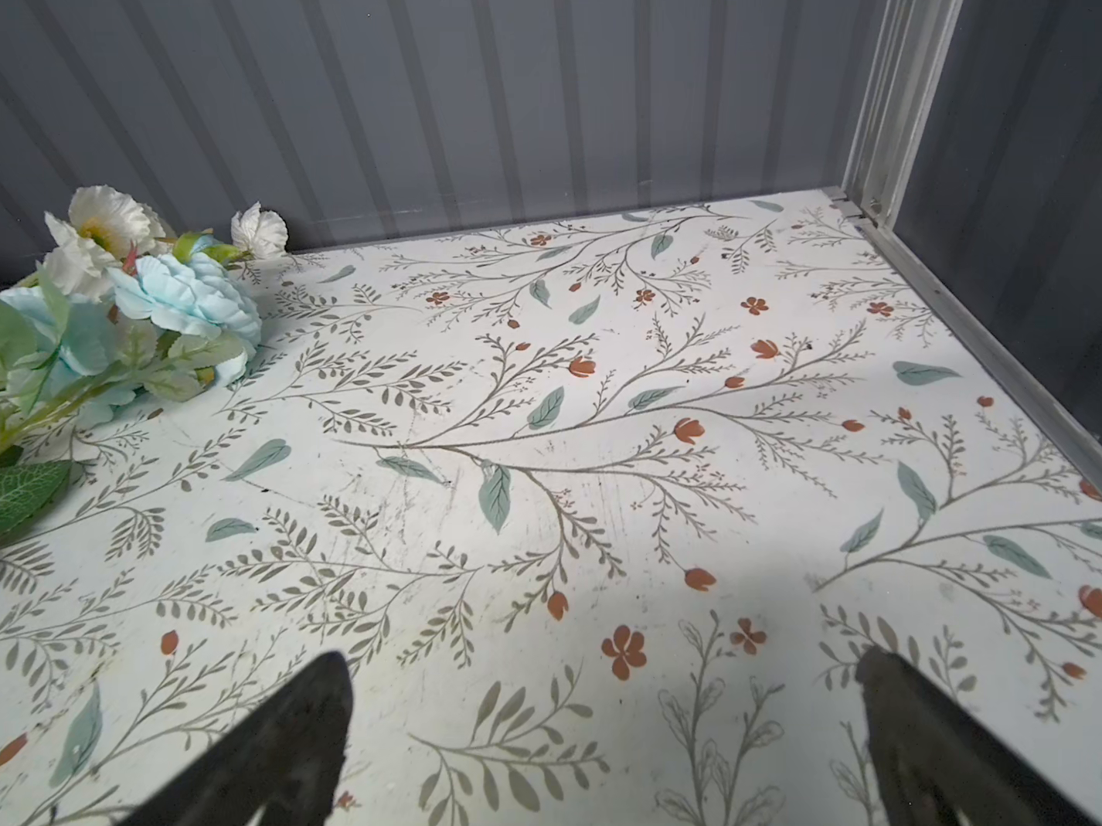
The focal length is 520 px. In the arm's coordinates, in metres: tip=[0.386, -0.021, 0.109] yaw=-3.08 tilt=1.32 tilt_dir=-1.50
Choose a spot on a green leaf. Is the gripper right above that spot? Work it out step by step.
Green leaf: at (6, 497)
Going straight down, the gripper lands at: (620, 818)
Gap right in the picture: about -0.287 m
Gap up in the picture: about 0.117 m
Picture right, in the arm's axes = (cos(yaw), sin(yaw)) = (cos(-3.08), sin(-3.08)) = (-0.998, -0.062)
Picture up, in the arm's axes = (-sin(yaw), cos(yaw)) = (0.062, -0.998)
Move = gap right * picture right + gap up * picture up = -0.287 * (-0.998, -0.062) + 0.117 * (0.062, -0.998) = (0.294, -0.099) m
Target = tip + move = (0.386, -0.021) + (0.294, -0.099) = (0.680, -0.120) m
Length of the move = sqrt(0.294^2 + (-0.099)^2) = 0.310 m
Lined up (within 0.02 m)? 0.310 >= 0.02, so no
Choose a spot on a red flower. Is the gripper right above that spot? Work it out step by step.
Red flower: at (624, 645)
Going straight down, the gripper lands at: (620, 818)
Gap right in the picture: about 0.002 m
Gap up in the picture: about 0.048 m
Picture right, in the arm's axes = (cos(yaw), sin(yaw)) = (cos(-3.08), sin(-3.08)) = (-0.998, -0.062)
Picture up, in the arm's axes = (-sin(yaw), cos(yaw)) = (0.062, -0.998)
Move = gap right * picture right + gap up * picture up = 0.002 * (-0.998, -0.062) + 0.048 * (0.062, -0.998) = (0.001, -0.048) m
Target = tip + move = (0.386, -0.021) + (0.001, -0.048) = (0.387, -0.069) m
Length of the move = sqrt(0.001^2 + (-0.048)^2) = 0.048 m
Lined up (within 0.02 m)? 0.048 >= 0.02, so no
